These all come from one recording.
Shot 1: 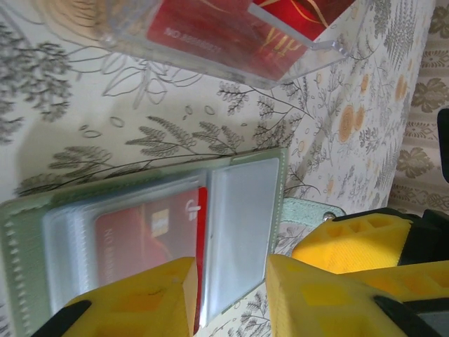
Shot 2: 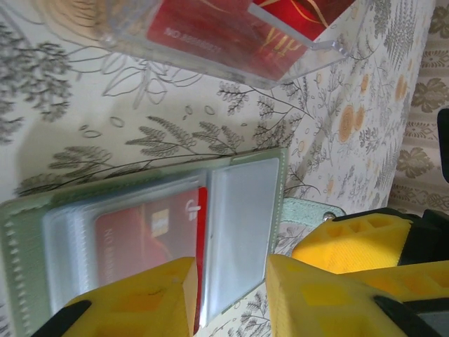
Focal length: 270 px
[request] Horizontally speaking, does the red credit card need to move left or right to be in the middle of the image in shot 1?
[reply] right
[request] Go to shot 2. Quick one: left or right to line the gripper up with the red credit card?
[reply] left
